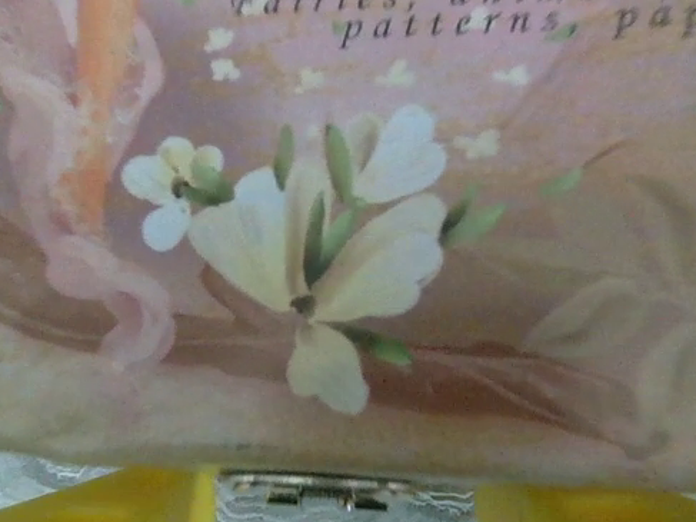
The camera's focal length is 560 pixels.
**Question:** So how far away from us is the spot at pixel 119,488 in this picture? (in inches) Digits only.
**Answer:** 3.0

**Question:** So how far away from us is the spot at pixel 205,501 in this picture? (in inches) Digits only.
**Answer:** 3.5

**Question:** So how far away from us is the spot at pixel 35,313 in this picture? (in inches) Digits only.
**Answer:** 2.4

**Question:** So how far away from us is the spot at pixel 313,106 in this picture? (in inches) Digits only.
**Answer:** 2.5

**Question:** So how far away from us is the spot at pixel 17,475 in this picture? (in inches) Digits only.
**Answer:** 5.6

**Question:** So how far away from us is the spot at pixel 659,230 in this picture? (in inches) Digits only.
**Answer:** 2.2

